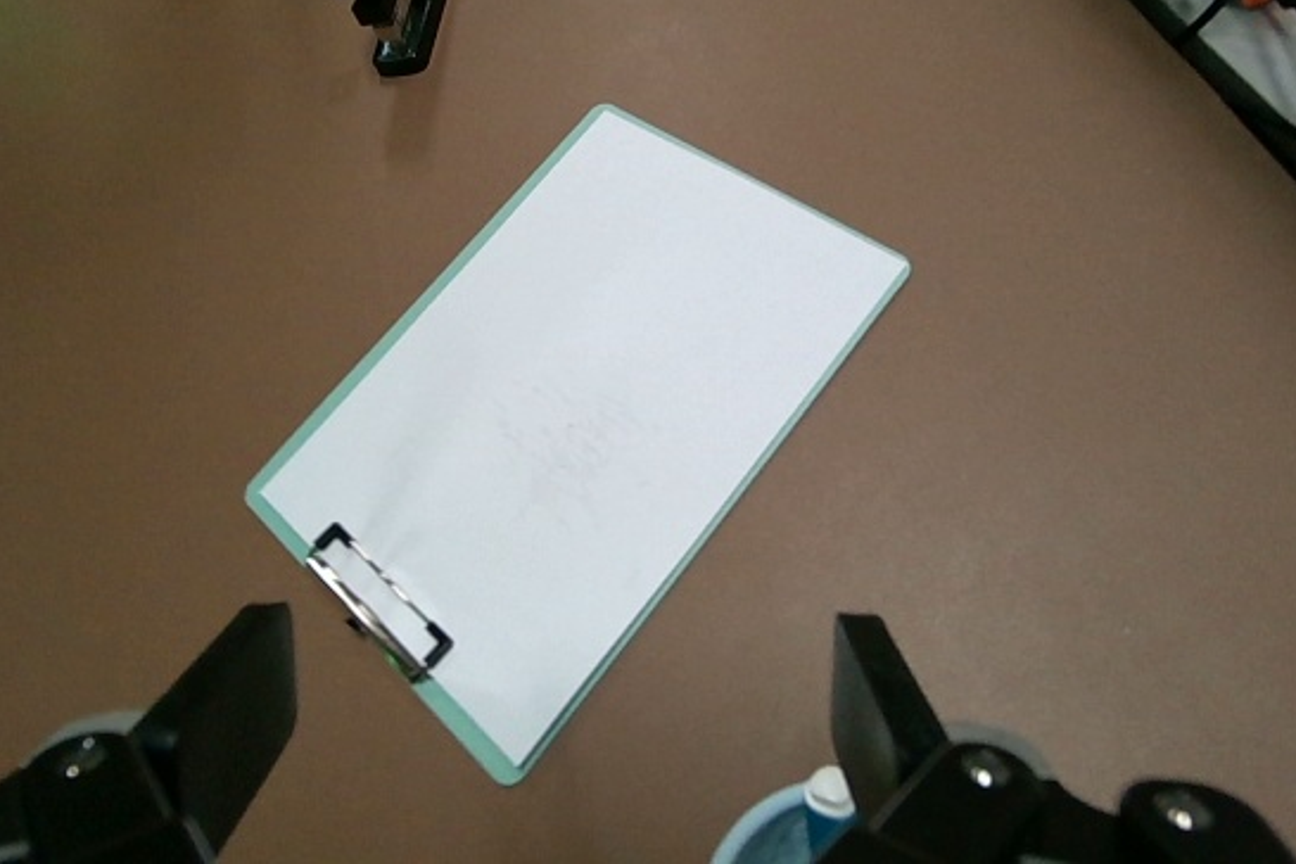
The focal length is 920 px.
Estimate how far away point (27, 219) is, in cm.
66.7
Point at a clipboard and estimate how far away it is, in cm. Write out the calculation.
Pixel: (502, 490)
Edge pixels: (376, 644), (740, 172)
Span in pixels = √((740 - 376)² + (644 - 172)²) = 596 px
Actual span ≈ 30.6 cm
Distance = focal length · actual span / span in pixels = 920 · 30.6 / 596 = 47.2 cm
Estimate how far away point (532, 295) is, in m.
0.512
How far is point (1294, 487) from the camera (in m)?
0.368
